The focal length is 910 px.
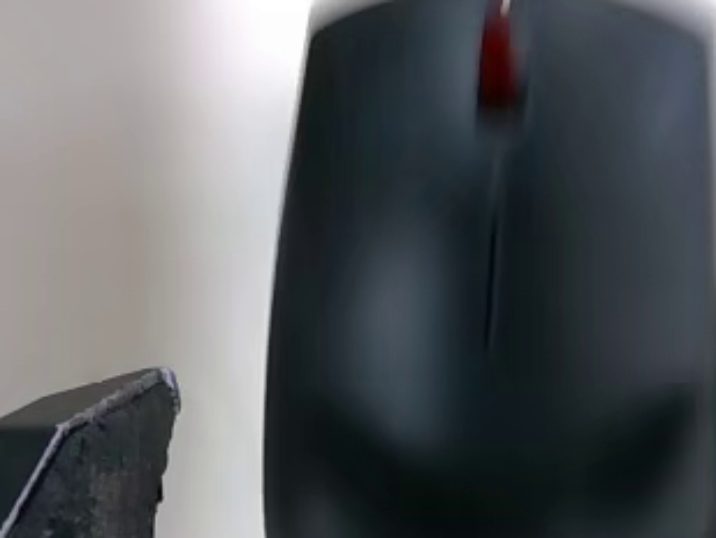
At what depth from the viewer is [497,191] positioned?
0.110 m

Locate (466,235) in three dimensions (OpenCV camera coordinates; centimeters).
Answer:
(1.3, -0.4, 10.9)

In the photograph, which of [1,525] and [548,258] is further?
[548,258]

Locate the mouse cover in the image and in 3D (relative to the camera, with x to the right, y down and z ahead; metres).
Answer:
[503,372], at (0.017, 0.012, 0.103)

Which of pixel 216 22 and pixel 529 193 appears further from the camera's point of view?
pixel 216 22

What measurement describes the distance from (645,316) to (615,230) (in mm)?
11

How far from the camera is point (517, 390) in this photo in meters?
0.102

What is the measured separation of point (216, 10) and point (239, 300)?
0.172 feet

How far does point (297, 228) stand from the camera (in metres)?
0.123

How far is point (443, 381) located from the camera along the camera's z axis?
104 mm

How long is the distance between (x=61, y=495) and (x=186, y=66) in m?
0.102

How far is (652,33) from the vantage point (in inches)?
4.79

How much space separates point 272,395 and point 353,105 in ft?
0.132

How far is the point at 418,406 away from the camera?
4.07 inches

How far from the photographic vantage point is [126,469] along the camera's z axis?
8.5 cm

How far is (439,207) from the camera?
11.1 centimetres

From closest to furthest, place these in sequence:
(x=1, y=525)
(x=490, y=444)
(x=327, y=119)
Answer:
1. (x=1, y=525)
2. (x=490, y=444)
3. (x=327, y=119)

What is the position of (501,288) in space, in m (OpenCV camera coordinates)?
(0.017, 0.002, 0.106)
